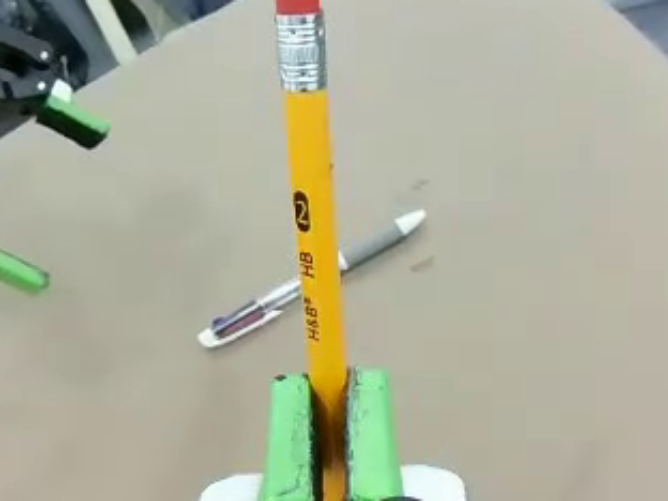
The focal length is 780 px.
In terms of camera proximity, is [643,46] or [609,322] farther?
[643,46]

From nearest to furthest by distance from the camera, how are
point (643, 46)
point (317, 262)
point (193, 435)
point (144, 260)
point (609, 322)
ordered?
point (317, 262)
point (609, 322)
point (193, 435)
point (643, 46)
point (144, 260)

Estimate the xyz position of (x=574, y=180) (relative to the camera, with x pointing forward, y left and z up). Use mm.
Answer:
(399, -128, 37)

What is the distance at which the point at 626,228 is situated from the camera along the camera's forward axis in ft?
1.210

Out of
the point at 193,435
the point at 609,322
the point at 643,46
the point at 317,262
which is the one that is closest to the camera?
the point at 317,262

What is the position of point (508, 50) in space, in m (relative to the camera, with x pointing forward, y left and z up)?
(0.482, -0.113, 0.129)

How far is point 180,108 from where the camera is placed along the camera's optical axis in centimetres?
58.6

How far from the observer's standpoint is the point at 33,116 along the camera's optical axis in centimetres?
38.8

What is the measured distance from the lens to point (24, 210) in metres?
0.588

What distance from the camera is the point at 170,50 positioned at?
0.652 meters

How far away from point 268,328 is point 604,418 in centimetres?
18.6

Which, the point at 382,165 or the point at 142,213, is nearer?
the point at 382,165

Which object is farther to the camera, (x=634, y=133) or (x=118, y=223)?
(x=118, y=223)

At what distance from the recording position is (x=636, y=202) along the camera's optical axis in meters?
0.375

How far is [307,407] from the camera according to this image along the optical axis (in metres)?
0.132

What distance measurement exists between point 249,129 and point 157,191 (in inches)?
3.05

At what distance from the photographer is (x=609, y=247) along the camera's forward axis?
366 mm

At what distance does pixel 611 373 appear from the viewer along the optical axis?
32.6 centimetres

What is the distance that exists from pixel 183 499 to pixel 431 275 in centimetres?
17.1

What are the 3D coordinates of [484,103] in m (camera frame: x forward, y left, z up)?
(0.459, -0.092, 0.089)

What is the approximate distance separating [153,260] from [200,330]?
7.8 cm

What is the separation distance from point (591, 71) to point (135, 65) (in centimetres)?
40.0

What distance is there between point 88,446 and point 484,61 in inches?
13.32
